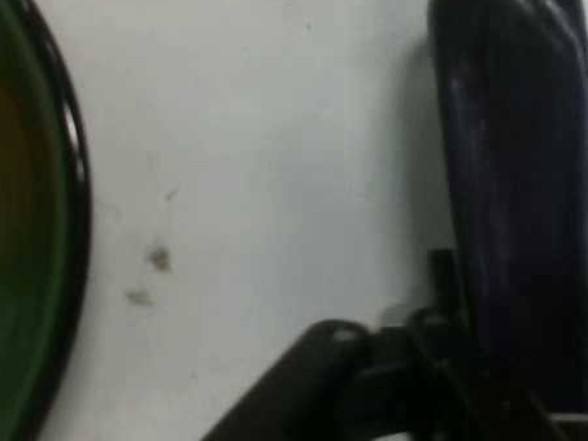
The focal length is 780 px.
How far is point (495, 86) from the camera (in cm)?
17.9
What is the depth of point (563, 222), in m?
0.182
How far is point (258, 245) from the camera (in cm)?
22.3
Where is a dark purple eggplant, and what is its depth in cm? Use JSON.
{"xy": [517, 165], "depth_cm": 18.1}
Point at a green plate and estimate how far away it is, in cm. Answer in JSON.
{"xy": [31, 228], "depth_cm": 21.4}
